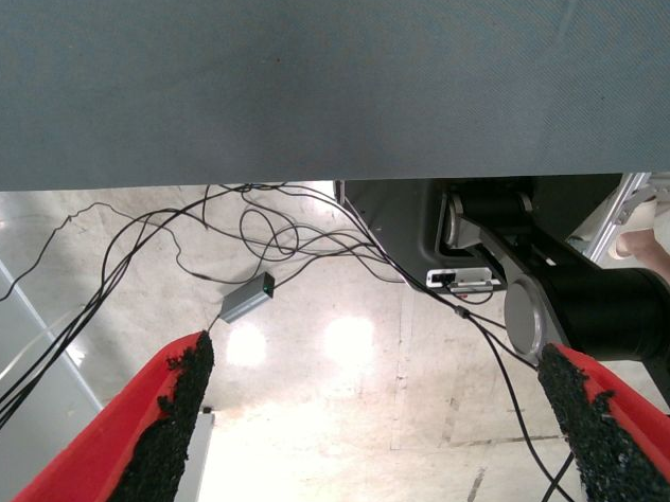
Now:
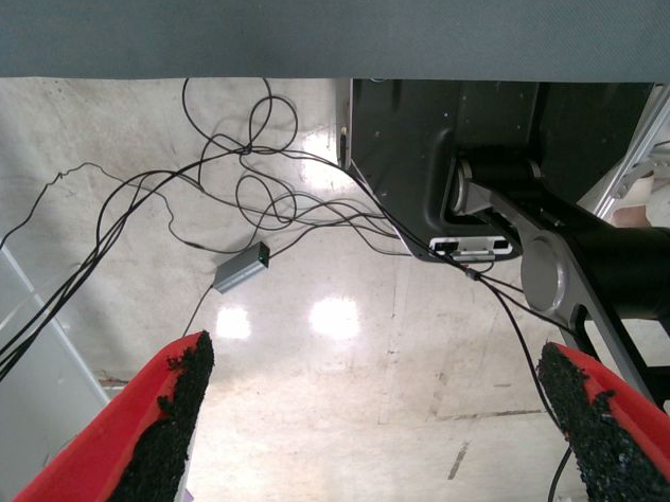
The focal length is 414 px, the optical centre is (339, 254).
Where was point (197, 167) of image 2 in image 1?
[201, 205]
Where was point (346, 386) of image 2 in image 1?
[356, 412]
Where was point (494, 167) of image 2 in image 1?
[485, 202]
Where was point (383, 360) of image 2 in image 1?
[392, 386]
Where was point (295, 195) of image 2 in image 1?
[297, 227]
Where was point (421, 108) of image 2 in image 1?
hidden
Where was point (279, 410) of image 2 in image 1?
[290, 436]
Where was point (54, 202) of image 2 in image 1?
[68, 239]
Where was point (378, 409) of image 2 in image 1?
[390, 435]
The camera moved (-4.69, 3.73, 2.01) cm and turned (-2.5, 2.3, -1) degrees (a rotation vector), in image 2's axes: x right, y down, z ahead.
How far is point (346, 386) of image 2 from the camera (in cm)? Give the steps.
In image 1: (356, 412)
Lens distortion: small
Without the rotation = (356, 412) rotated by (2.5, -2.3, 1) degrees = (337, 392)
Shift in x = 337 - 346 = -9 px, too small to triangulate
Depth by eye: about 210.3 cm
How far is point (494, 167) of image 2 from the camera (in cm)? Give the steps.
In image 1: (485, 202)
Lens distortion: small
Without the rotation = (485, 202) rotated by (2.5, -2.3, 1) degrees = (468, 187)
Shift in x = 468 - 494 = -26 px
Pixels from centre = 468 - 339 = 129 px
Depth = (focal length * move right - pixels from centre * move ahead) / shift = (414 * (-4.69) - 129 * 2.01) / (-26) = (-1941.66 - 259.29) / (-26) = -2200.95 / (-26) = 84.7 cm
